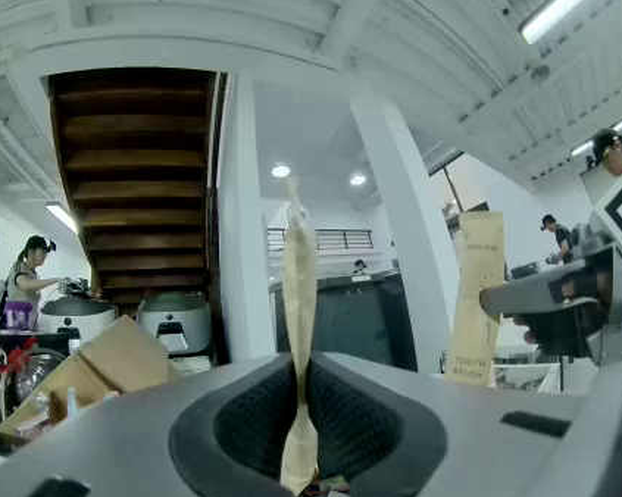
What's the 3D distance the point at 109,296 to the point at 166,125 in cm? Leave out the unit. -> 198.8
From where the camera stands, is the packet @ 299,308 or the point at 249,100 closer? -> packet @ 299,308
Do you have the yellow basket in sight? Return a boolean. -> False
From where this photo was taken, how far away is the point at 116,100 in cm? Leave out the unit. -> 104.9
